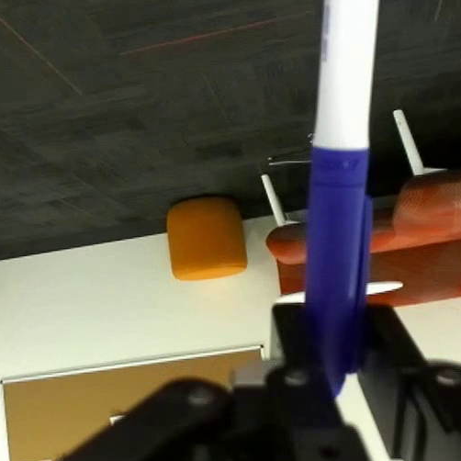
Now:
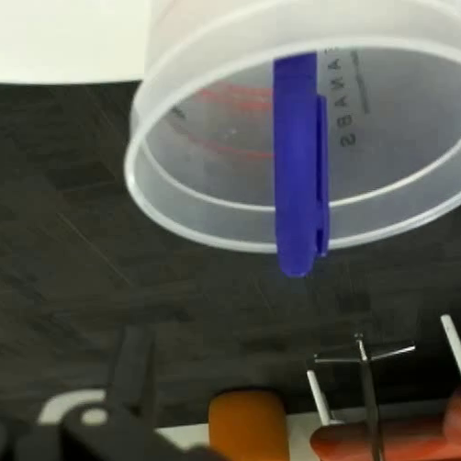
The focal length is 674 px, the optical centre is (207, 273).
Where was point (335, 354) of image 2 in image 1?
[289, 156]
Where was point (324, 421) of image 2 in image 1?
[279, 222]
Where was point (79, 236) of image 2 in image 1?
[18, 39]
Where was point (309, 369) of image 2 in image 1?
[264, 173]
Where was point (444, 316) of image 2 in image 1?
[396, 111]
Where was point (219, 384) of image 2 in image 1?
[176, 193]
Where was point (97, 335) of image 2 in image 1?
[49, 149]
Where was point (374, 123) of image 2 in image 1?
out of view
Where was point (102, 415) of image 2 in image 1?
on the gripper
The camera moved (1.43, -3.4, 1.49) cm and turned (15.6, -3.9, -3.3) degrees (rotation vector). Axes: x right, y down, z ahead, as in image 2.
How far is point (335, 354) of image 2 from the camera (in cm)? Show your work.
Same point in image 1: (289, 156)
Lens distortion: small
With the camera's turn undone = (289, 156) rotated by (-15.6, 3.9, 3.3) degrees = (337, 347)
Shift in y = 347 - 354 = -7 px, too small to triangulate
Depth: about 361.8 cm
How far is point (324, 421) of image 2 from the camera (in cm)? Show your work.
Same point in image 1: (279, 222)
Lens distortion: small
With the camera's turn undone = (279, 222) rotated by (-15.6, 3.9, 3.3) degrees = (325, 413)
Shift in y = 413 - 421 = -8 px, too small to triangulate
Depth: about 435.4 cm
